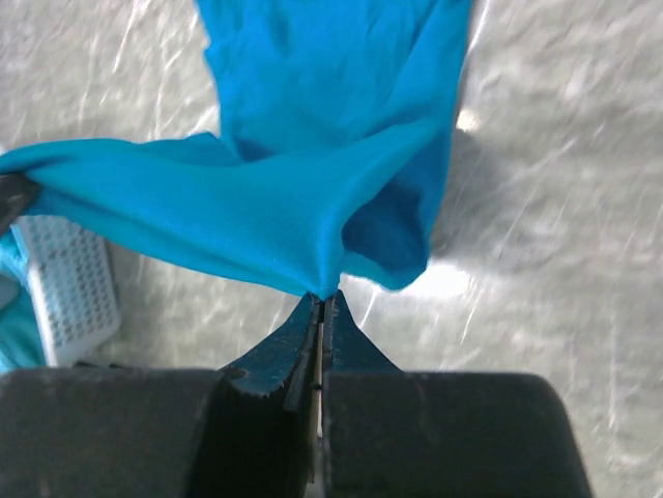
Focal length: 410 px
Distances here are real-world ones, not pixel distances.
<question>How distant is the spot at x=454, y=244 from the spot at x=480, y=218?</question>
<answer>2.6cm</answer>
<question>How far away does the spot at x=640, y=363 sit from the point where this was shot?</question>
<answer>25.2cm</answer>
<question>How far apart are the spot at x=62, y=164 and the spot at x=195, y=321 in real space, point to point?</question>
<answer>27.2cm</answer>
